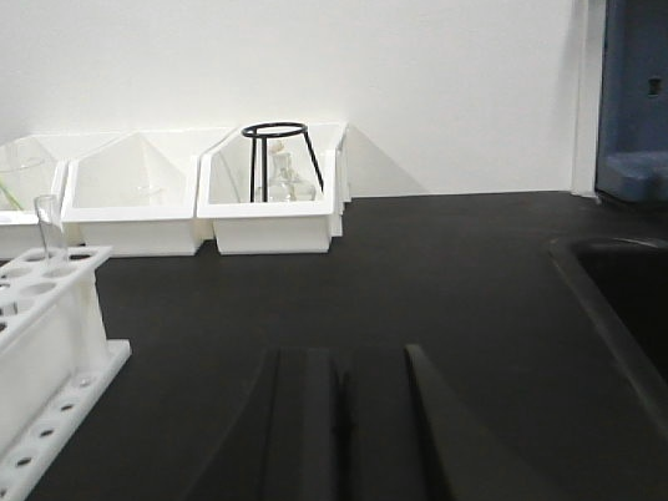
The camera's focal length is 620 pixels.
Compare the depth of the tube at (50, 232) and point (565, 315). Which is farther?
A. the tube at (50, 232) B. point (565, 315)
B
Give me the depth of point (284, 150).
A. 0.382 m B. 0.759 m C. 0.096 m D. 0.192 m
B
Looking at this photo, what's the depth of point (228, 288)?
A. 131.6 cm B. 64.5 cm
B
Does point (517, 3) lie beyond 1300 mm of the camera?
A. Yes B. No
B
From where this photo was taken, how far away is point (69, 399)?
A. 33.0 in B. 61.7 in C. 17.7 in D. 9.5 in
C
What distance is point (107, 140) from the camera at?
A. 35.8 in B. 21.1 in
A
